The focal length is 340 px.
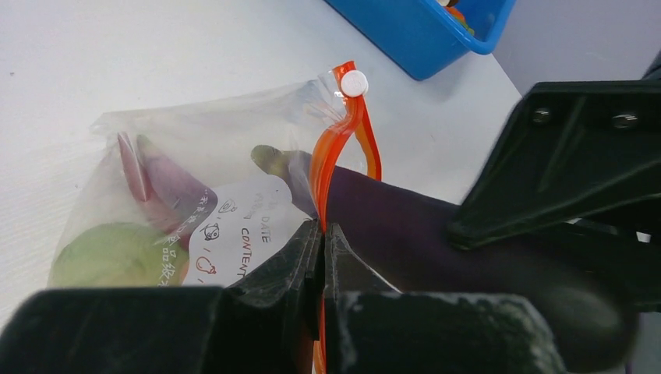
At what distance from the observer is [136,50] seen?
0.37 m

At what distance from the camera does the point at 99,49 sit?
357 millimetres

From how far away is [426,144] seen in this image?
521 millimetres

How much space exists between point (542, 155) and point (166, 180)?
0.32 metres

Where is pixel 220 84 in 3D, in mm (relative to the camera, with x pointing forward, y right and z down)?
(405, -137, -128)

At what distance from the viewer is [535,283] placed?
0.13 metres

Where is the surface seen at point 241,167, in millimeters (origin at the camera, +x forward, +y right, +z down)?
(377, -104, -27)

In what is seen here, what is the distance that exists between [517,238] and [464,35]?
0.39m

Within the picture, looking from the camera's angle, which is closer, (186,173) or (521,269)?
(521,269)

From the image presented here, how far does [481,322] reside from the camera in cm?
3.2

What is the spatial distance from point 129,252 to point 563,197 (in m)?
0.32

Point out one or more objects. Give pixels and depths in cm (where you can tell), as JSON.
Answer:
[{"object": "green round food", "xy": [117, 253], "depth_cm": 29.5}, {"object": "dark purple eggplant", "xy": [390, 226], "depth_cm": 15.6}, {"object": "clear zip-top bag", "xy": [195, 140]}, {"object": "orange-red zipper", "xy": [331, 156]}, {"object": "blue tub", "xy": [421, 39], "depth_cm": 48.2}, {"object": "white slider", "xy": [354, 82]}]

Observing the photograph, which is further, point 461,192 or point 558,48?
point 558,48

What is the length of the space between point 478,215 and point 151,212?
295 millimetres

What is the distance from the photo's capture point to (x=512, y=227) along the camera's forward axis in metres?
0.13

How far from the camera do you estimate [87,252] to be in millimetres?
288

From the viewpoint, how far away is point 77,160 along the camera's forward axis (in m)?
0.32

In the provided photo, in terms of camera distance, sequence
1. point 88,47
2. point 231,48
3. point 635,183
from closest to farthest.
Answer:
point 635,183
point 88,47
point 231,48
